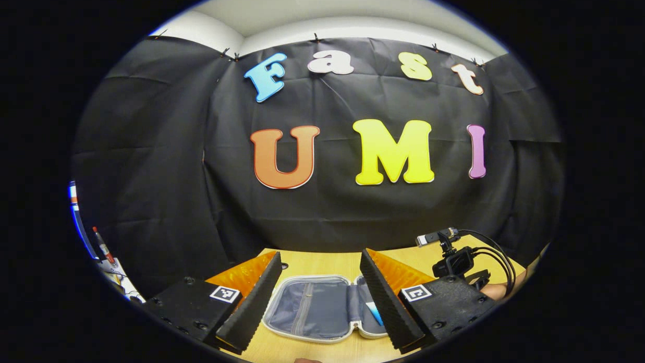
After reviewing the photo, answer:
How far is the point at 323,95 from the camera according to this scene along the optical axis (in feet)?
2.10

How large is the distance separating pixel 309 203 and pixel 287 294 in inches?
16.08

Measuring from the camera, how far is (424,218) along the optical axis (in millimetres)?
597

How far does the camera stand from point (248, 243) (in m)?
0.72

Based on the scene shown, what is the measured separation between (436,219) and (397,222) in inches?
7.73

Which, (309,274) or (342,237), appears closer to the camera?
(309,274)

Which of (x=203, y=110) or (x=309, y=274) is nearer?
(x=309, y=274)

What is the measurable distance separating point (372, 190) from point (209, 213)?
0.76m

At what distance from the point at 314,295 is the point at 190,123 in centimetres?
91.3

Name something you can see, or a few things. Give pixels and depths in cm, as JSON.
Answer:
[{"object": "black cloth wall", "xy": [325, 201], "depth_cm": 65.5}]

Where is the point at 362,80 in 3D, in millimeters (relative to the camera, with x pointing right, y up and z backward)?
(176, 517, -595)

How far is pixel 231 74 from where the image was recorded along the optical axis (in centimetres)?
63.3

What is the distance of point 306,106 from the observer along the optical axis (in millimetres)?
659

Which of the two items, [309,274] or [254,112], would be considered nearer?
[309,274]

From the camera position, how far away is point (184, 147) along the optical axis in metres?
0.53

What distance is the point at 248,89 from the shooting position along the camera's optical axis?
0.68 meters

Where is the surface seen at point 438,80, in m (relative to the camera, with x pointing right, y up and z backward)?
(0.579, 0.581, -0.517)

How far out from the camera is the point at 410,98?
0.57 meters
